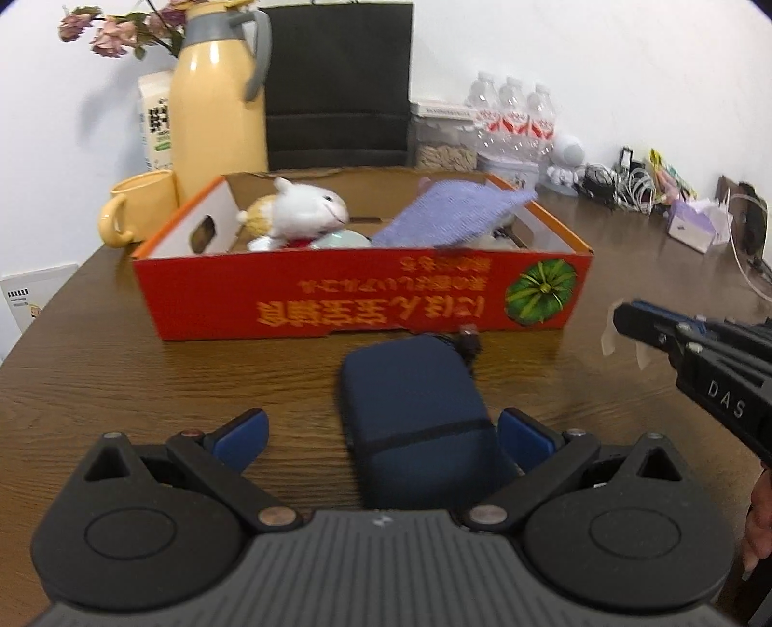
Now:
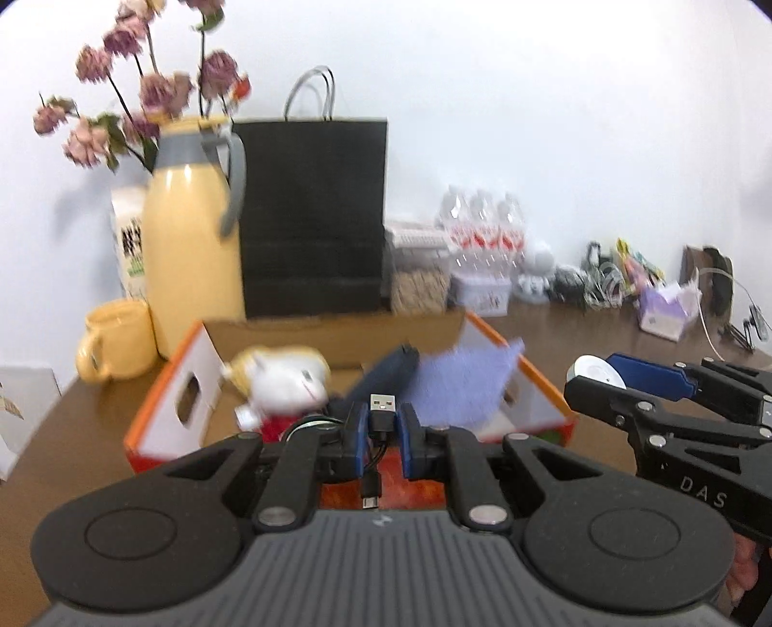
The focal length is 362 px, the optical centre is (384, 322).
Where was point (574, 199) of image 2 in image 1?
[607, 102]
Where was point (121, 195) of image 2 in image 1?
[149, 80]
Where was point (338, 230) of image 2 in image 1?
[364, 102]
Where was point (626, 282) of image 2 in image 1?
[657, 192]
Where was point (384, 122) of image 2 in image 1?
[410, 4]
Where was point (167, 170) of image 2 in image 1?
[193, 46]
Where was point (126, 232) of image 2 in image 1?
[153, 112]
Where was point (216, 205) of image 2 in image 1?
[241, 73]
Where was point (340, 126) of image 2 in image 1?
[366, 8]
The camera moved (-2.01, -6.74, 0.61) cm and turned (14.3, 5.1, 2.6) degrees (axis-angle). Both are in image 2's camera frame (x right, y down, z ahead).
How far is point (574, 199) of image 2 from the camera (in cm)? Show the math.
In image 1: (607, 102)
Lens distortion: too large to triangulate
Depth ≈ 74.3 cm
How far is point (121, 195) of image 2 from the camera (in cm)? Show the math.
In image 1: (149, 80)
Lens distortion: too large to triangulate
Depth ≈ 41.1 cm
